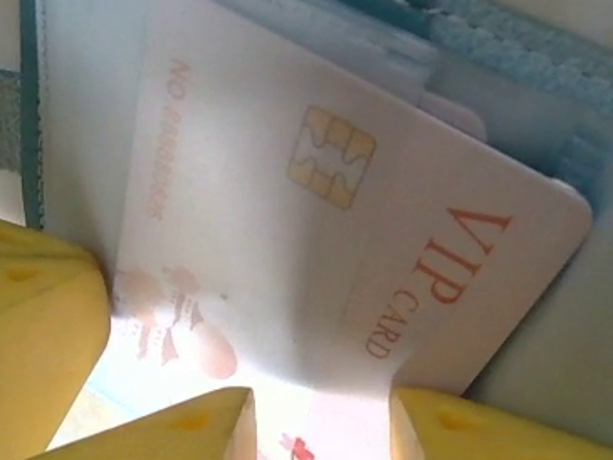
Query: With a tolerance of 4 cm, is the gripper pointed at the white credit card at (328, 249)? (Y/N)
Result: Y
